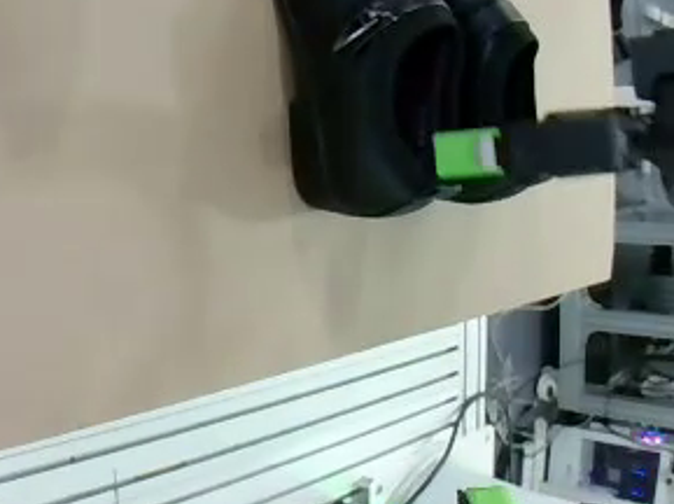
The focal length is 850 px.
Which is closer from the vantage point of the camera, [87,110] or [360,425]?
[87,110]

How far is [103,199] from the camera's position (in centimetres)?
44.8

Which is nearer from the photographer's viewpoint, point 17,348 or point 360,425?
point 17,348

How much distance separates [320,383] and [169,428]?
0.180 m

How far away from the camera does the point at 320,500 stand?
0.810 metres

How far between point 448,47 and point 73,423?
0.319 m

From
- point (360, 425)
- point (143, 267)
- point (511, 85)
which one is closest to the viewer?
point (143, 267)

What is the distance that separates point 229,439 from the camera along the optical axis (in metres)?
0.719

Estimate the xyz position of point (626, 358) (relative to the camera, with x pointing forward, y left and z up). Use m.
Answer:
(2.863, -1.024, -0.359)

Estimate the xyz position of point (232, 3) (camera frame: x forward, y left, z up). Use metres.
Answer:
(0.508, 0.062, 0.154)

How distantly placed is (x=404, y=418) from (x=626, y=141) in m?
0.554

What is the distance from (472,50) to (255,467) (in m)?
0.406

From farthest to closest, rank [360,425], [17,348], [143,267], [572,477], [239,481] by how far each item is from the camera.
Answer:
[572,477], [360,425], [239,481], [143,267], [17,348]

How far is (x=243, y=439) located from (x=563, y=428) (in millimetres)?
2419

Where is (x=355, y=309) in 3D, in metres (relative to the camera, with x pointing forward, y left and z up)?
(0.617, -0.014, -0.041)

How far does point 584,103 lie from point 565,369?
80.00 inches

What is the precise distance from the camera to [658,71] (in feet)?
1.328

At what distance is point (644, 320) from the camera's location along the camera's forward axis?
2607 millimetres

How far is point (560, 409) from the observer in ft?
9.475

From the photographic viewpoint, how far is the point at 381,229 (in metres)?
0.633

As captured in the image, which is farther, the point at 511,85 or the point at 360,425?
the point at 360,425

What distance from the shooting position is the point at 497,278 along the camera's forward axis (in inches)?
30.25

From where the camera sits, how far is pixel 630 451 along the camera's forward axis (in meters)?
2.789
